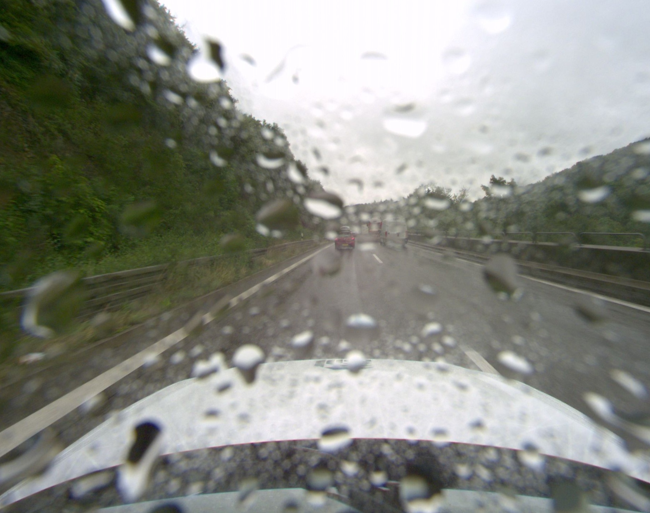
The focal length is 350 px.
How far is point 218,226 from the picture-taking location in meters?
20.1

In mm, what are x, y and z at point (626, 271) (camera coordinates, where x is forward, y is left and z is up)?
(8414, -7557, -372)

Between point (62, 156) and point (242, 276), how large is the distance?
25.6ft

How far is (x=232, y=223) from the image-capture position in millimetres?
21779

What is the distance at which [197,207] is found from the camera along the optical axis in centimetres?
1736

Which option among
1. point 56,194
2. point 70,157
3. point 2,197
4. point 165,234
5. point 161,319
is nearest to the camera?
point 161,319

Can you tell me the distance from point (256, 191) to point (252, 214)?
168 inches

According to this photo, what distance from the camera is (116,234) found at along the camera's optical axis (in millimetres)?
12559

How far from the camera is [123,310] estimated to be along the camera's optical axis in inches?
242

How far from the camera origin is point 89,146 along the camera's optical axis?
13.1 metres

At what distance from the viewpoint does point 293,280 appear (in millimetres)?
11167

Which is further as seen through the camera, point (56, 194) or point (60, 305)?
point (56, 194)

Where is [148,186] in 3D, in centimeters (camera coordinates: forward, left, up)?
(1406, 708, 284)

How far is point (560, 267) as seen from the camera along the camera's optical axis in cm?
1120

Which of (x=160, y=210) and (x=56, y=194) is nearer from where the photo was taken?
(x=56, y=194)

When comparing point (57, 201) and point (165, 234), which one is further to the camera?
point (165, 234)

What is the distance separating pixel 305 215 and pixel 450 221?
38.4m

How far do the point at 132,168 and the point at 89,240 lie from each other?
5.64 meters

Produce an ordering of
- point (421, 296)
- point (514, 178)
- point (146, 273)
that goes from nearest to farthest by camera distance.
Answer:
point (146, 273) < point (421, 296) < point (514, 178)

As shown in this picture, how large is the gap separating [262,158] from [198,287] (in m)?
33.5

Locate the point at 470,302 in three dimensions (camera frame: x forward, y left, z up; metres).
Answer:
(7.02, -2.98, -0.91)

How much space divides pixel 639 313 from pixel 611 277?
3389mm

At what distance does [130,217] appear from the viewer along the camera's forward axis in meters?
14.2
